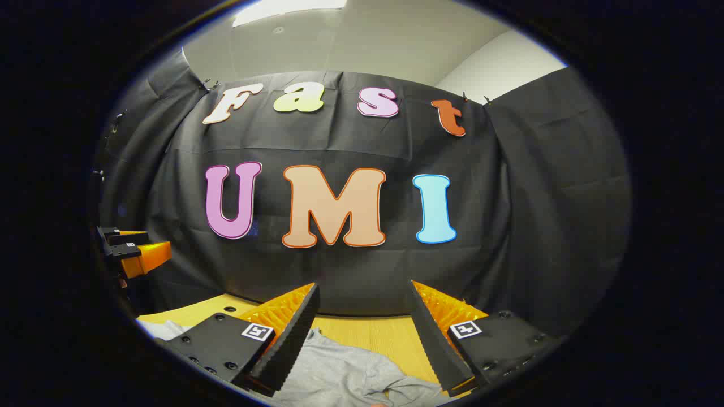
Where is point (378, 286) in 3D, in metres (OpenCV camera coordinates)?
(0.057, 0.324, 0.606)

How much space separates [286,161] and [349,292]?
60.1cm

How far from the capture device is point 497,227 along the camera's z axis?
2.273 ft

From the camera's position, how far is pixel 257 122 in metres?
0.60

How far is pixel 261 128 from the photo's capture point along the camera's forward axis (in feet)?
2.00

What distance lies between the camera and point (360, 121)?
715mm

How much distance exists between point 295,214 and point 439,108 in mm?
969

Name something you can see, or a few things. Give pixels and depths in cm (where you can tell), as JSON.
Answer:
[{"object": "sweatshirt", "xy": [345, 376]}, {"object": "table", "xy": [374, 333], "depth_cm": 47.3}]

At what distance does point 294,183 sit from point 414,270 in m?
0.57

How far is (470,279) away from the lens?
63.1cm

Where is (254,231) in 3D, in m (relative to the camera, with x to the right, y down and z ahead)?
(-0.397, 0.098, 0.577)

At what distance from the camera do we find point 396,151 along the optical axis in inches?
28.32

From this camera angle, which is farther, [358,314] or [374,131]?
[374,131]

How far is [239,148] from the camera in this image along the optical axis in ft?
1.88

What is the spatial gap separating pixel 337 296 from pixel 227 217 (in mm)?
539

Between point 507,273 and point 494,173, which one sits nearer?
point 507,273

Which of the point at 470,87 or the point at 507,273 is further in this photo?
the point at 470,87

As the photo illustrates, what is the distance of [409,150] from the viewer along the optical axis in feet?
2.39
